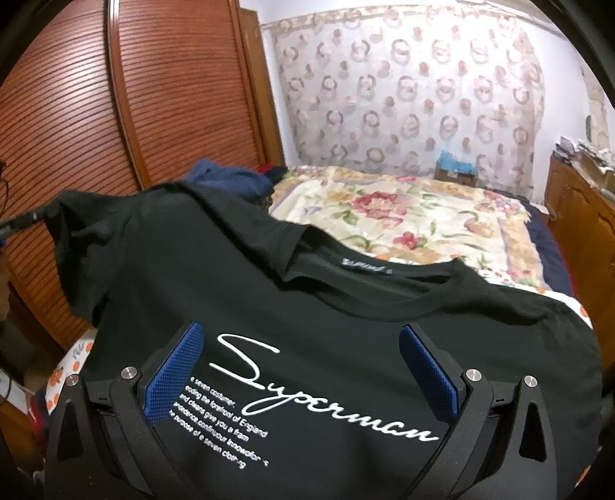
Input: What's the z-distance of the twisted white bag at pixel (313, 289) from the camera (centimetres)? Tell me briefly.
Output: I can't tell, because I don't see any twisted white bag.
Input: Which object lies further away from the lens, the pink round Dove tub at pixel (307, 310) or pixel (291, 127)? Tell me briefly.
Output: I can't tell, because I don't see any pink round Dove tub.
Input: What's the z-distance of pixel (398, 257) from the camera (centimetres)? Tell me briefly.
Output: The z-distance from the camera to pixel (398, 257) is 67.6 centimetres.
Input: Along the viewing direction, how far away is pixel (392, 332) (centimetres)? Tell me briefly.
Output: The distance between the lens and pixel (392, 332) is 19.9 centimetres.
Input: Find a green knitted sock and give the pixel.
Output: I can't spot any green knitted sock.
